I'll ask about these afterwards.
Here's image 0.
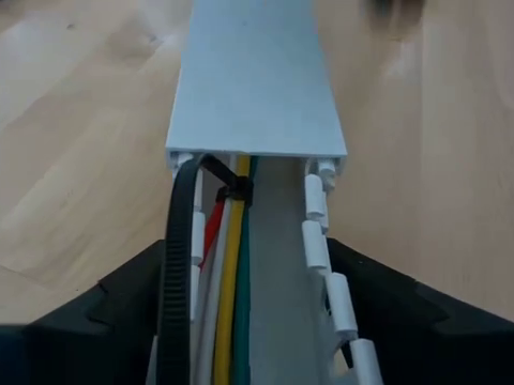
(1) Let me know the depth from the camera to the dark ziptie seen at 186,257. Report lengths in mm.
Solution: Approx. 70 millimeters.
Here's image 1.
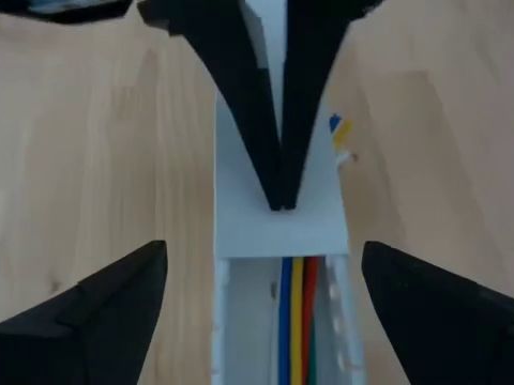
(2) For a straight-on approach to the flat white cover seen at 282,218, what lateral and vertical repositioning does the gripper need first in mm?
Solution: 6 millimeters right; 2 millimeters up.
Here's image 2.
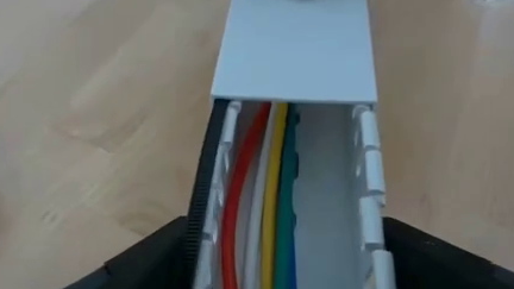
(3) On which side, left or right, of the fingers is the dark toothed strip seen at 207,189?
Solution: Left.
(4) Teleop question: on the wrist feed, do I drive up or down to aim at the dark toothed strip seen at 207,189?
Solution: Up.
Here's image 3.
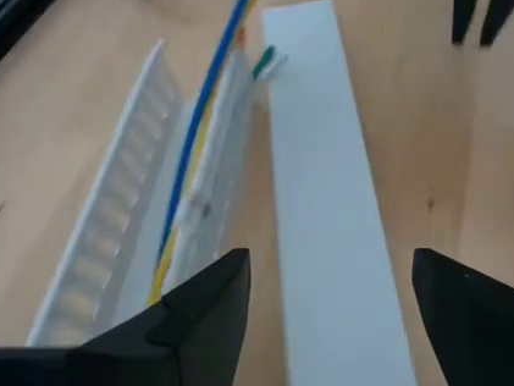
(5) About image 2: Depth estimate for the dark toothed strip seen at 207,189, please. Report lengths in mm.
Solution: Approx. 99 millimeters.
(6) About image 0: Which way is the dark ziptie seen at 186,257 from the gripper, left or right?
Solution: Left.
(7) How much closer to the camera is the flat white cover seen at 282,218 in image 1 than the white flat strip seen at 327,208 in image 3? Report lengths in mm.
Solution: 66 millimeters.
